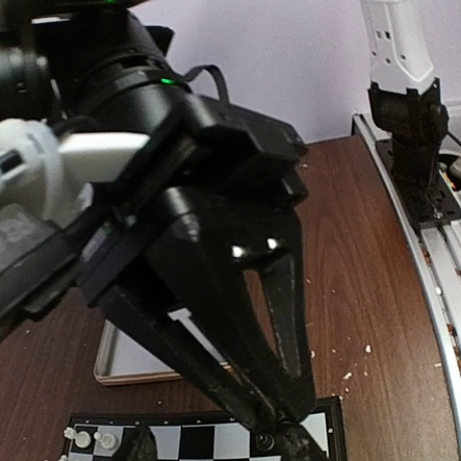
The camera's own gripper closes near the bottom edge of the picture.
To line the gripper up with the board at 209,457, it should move 8 millimetres to the left and 176 millimetres down.
